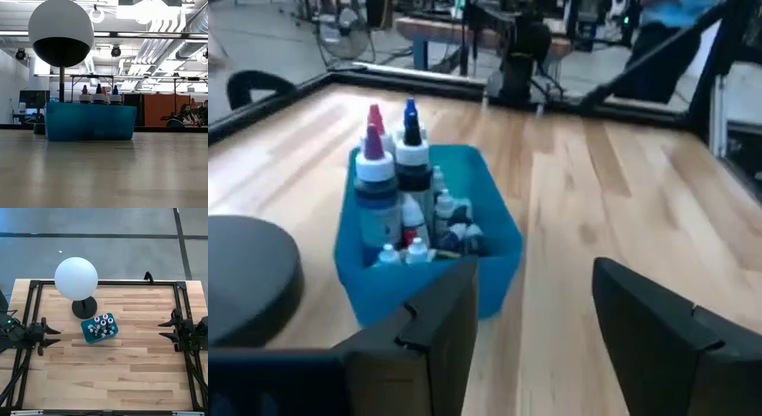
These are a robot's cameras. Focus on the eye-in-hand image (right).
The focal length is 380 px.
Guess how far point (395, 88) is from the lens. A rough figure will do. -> ~0.78 meters
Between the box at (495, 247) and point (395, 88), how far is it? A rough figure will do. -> ~0.57 meters
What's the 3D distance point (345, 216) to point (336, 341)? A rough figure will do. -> ~0.09 meters
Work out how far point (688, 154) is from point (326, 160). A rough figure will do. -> ~0.58 meters
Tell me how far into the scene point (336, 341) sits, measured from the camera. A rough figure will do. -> ~0.26 meters
